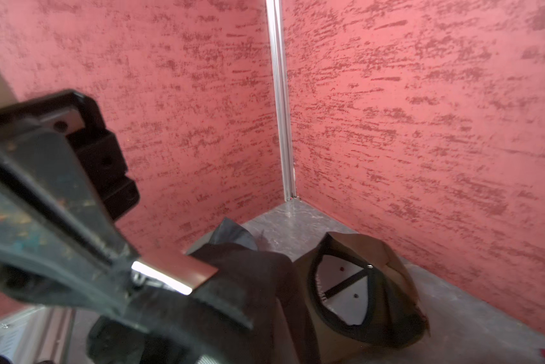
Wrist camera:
Tell me whether the upturned brown cap at (361, 293) is left or right of the end effector.
Options: left | right
right
How far is the upturned brown cap at (361, 293) beyond where the jaws currently end, along the gripper axis?
Options: 26 centimetres | 17 centimetres | 12 centimetres | 8 centimetres
26 centimetres
